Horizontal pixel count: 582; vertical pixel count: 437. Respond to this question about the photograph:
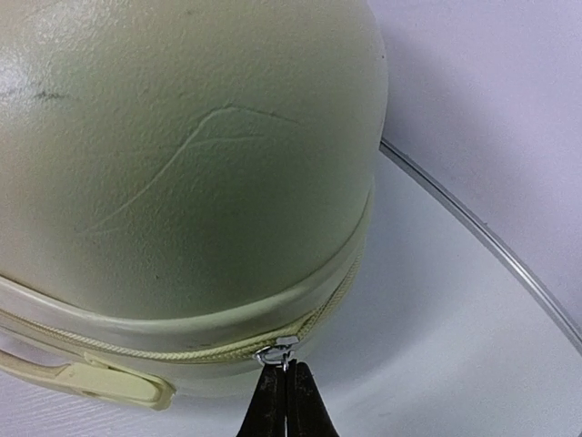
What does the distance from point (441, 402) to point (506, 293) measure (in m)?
0.132

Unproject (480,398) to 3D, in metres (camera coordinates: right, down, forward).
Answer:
(0.145, 0.133, 0.175)

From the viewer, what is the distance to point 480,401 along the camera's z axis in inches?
6.84

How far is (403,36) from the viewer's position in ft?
1.113

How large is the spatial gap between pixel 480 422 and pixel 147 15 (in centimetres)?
27.3

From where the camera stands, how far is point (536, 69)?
207 mm

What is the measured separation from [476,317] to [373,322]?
0.095 m

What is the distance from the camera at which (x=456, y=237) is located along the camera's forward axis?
0.963 feet

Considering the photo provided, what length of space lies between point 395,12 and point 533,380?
1.432 ft

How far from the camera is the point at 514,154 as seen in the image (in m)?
0.265

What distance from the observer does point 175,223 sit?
0.191 ft

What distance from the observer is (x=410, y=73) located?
355 millimetres

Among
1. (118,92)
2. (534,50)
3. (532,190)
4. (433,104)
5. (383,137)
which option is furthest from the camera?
(383,137)

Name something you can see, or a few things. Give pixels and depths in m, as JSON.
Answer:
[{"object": "metal rail", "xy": [490, 237], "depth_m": 0.313}, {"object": "luggage", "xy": [182, 165], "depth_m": 0.054}]

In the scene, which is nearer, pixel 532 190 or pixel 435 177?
pixel 532 190

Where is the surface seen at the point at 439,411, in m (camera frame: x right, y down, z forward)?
(0.109, 0.135, 0.173)

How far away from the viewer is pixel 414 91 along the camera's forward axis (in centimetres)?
36.2

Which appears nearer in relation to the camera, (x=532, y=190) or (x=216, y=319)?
(x=216, y=319)
